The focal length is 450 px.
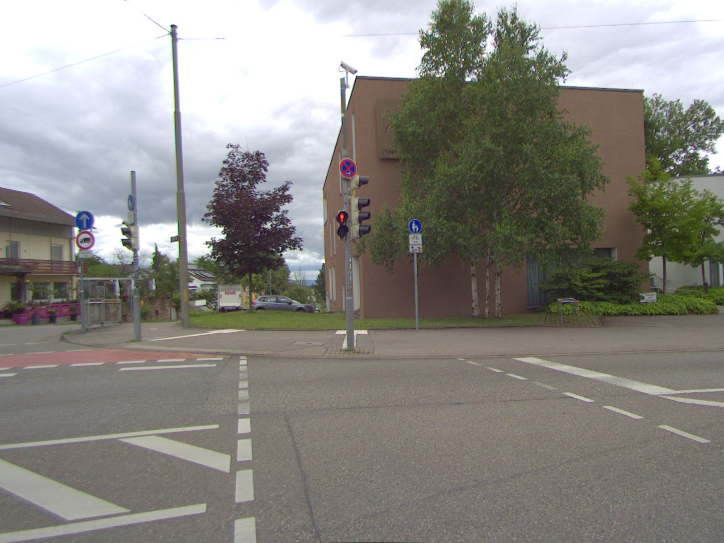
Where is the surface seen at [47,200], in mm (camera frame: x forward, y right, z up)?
(41066, -28230, 6102)

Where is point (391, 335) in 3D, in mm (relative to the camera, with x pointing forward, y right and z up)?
(11466, 767, -1595)

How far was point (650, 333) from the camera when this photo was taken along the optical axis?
1178cm

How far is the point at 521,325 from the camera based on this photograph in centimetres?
1341

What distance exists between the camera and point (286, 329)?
12.9 meters

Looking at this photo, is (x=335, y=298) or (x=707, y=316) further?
(x=335, y=298)

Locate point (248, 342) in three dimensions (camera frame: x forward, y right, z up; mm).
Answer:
(10367, -2611, -1580)

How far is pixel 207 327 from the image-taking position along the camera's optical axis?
14.3 metres

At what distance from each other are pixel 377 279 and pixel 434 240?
5710 millimetres

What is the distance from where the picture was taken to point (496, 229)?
1297cm

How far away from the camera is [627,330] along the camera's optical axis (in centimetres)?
1251

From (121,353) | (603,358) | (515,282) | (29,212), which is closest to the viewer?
(603,358)

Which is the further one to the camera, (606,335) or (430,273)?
(430,273)

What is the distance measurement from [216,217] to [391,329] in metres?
12.3

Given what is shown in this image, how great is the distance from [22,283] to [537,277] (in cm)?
3820

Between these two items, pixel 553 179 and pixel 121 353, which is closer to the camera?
pixel 121 353

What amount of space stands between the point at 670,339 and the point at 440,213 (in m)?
6.87

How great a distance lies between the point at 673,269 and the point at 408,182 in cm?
2033

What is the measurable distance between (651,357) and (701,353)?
1.49 meters

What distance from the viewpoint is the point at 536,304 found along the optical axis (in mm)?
19003

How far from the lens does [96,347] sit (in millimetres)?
10332

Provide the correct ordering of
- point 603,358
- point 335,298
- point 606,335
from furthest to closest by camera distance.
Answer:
point 335,298, point 606,335, point 603,358

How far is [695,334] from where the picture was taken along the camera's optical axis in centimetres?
1173
